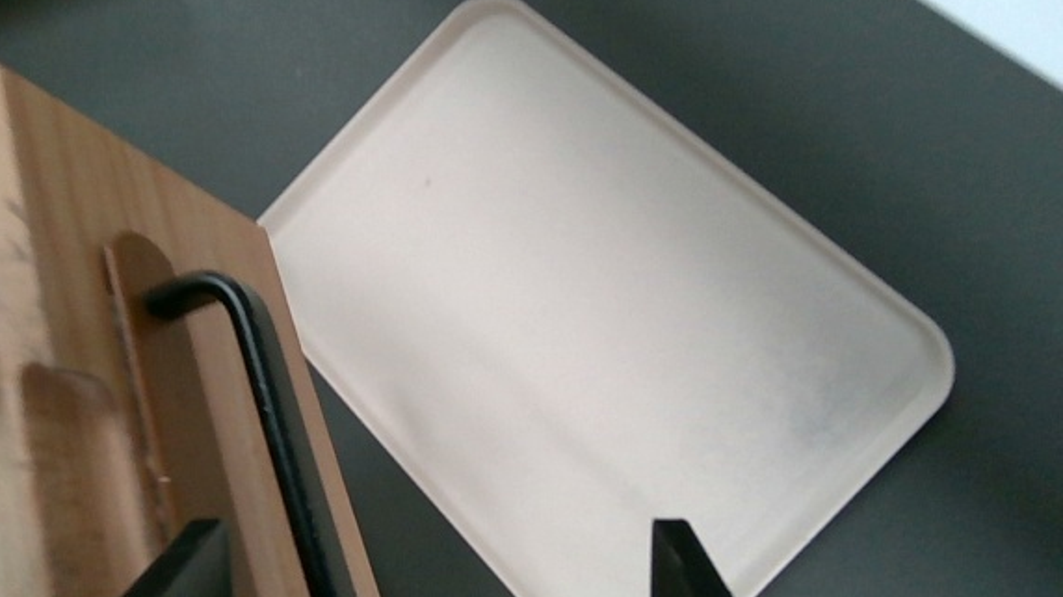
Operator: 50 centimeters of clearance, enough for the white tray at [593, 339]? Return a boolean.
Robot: true
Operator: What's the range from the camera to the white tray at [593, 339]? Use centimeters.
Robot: roughly 43.1 centimeters
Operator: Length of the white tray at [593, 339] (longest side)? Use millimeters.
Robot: roughly 380 millimeters
